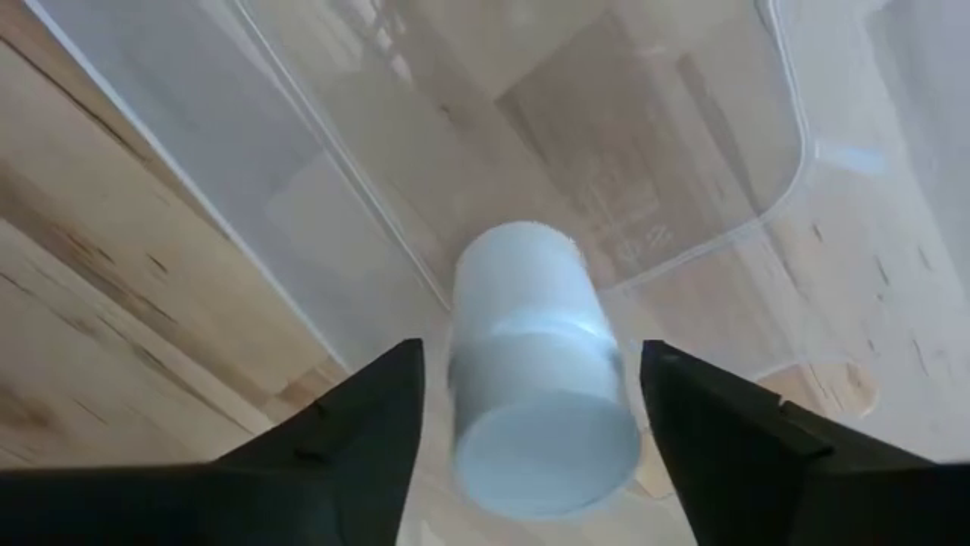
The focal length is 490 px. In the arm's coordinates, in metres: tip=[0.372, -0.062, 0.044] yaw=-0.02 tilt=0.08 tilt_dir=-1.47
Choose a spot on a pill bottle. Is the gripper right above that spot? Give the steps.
Pill bottle: at (540, 372)
Spot straight below the gripper: (541, 355)
Error right in the image ~ -0.002 m
Error up in the image ~ 0.009 m (measured in the arm's xy plane; from this camera angle, the point appears below the landing spot)
Image right, in the arm's axes = (cos(yaw), sin(yaw)) = (cos(-0.02), sin(-0.02)) = (1.000, -0.020)
Image up, in the arm's axes = (-sin(yaw), cos(yaw)) = (0.020, 1.000)
Move = error right * image right + error up * image up = -0.002 * (1.000, -0.020) + 0.009 * (0.020, 1.000) = (-0.002, 0.009) m
New position = tip + move = (0.372, -0.062) + (-0.002, 0.009) = (0.370, -0.053) m
Length of the move = sqrt((-0.002)**2 + 0.009**2) = 0.009 m
Lined up (within 0.02 m)? 0.009 < 0.02, so yes
